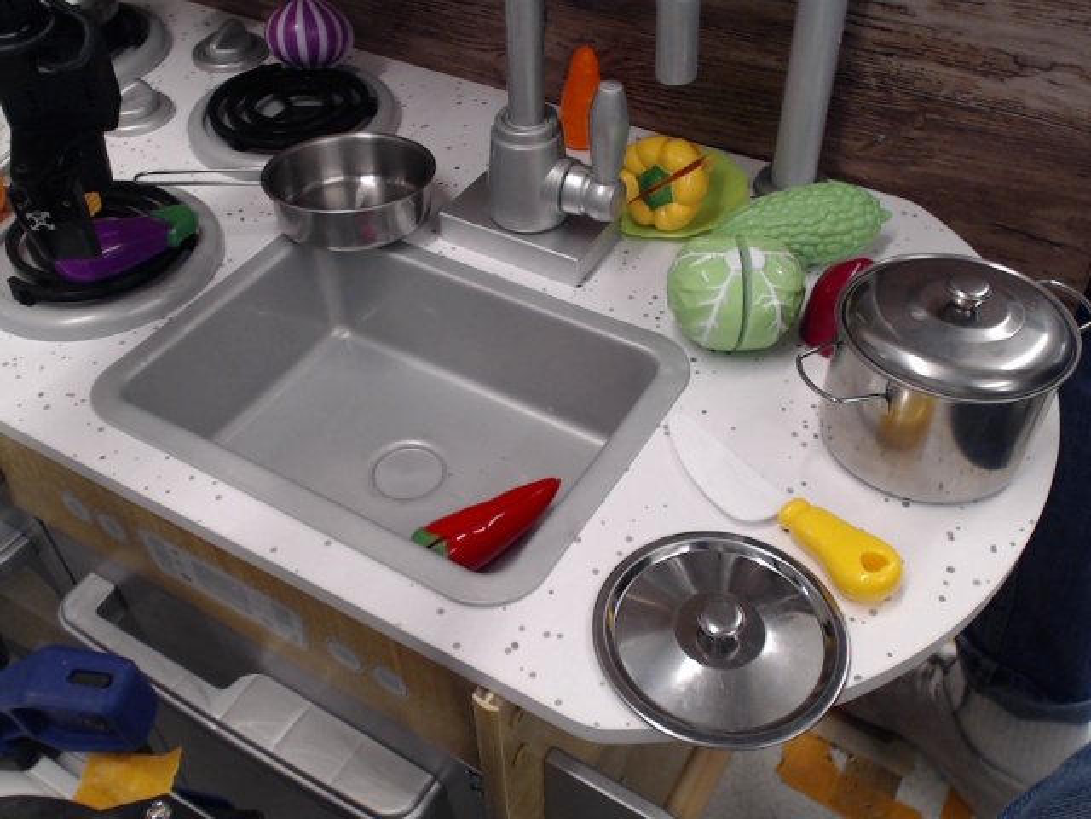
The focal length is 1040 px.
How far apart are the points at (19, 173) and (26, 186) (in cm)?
0.6
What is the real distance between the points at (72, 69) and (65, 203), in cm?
6.0
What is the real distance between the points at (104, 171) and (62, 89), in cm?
8.7
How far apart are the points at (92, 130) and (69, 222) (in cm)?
4.4
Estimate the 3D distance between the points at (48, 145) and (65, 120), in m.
0.015
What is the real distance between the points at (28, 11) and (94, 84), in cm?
3.8
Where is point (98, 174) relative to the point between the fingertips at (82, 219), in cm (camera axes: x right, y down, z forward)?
0.2, -2.6, 1.4
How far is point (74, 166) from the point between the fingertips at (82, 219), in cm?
3.1
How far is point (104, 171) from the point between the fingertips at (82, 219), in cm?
3.1
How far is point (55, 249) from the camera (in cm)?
50.4
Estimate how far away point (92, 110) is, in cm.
47.1
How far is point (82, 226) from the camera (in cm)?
48.6
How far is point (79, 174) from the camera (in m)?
0.544
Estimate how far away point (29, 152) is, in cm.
46.4
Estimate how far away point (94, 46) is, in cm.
45.7
